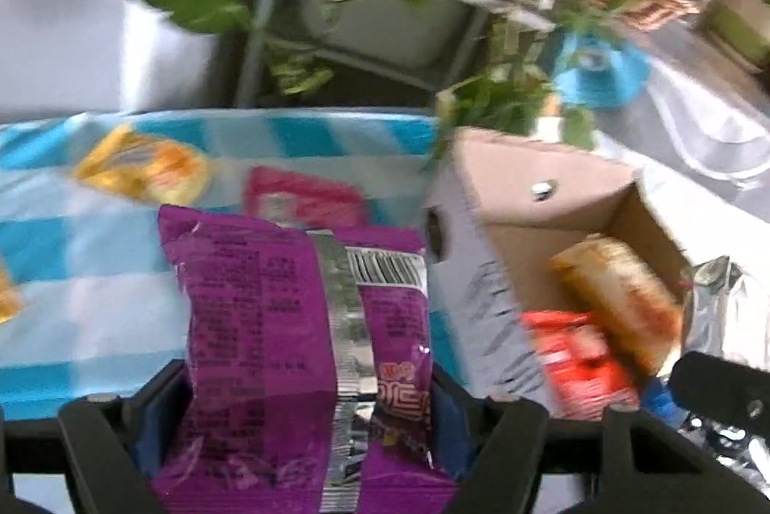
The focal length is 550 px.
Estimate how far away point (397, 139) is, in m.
0.49
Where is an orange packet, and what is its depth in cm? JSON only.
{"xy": [615, 292], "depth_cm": 31.9}
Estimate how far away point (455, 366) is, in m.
0.32
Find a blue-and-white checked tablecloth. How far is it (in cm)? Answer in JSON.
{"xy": [69, 255], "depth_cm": 30.9}
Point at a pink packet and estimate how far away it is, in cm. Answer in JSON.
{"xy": [305, 203], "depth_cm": 37.4}
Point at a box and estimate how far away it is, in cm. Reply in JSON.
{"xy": [542, 188], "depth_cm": 38.5}
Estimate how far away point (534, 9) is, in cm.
35.9
